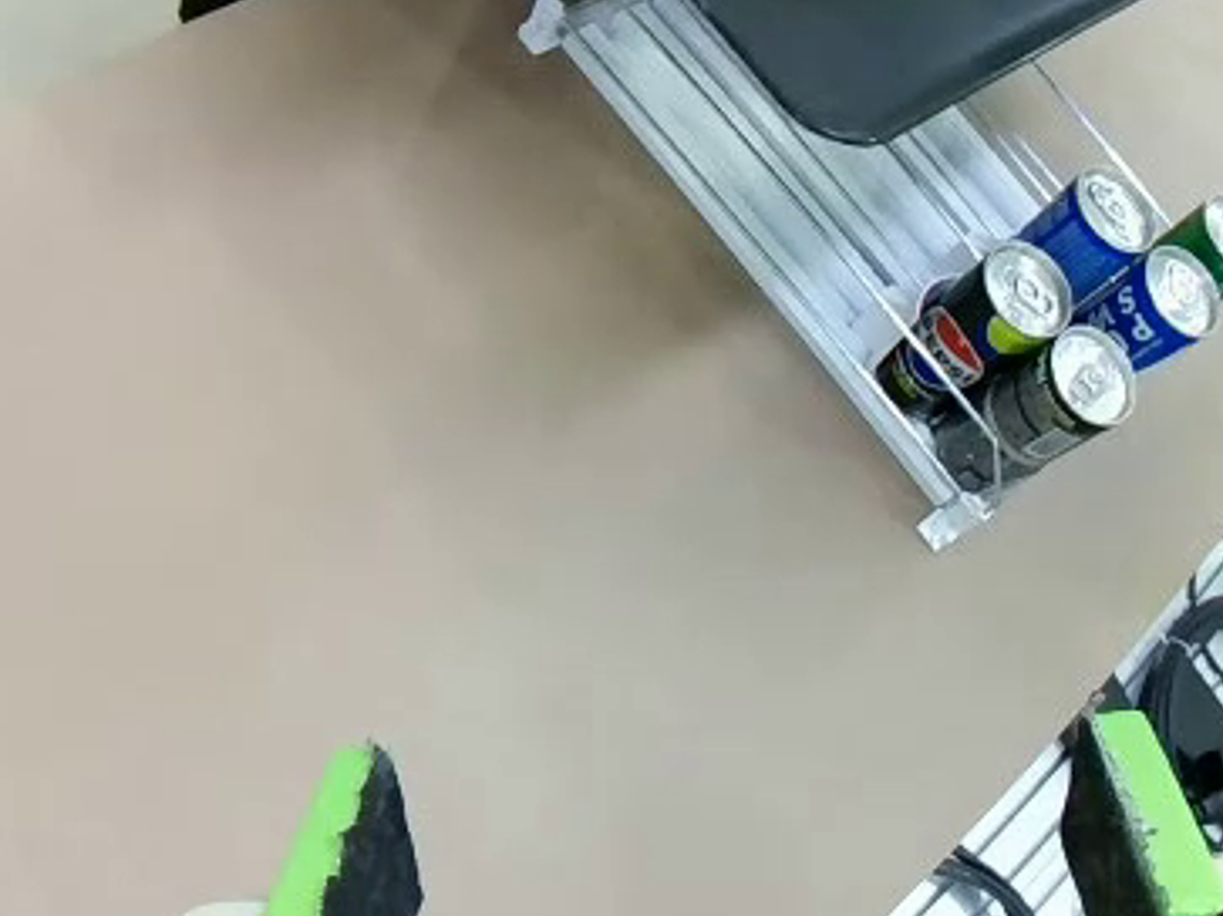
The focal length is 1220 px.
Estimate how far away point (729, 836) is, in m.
0.553
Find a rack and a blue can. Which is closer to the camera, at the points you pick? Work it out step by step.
Rack: at (843, 230), depth ≈ 70.1 cm
Blue can: at (1093, 230), depth ≈ 58.1 cm
Comparison: 58.1 < 70.1
Closer to the camera: blue can
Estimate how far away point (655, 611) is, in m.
0.584
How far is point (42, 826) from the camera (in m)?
0.458
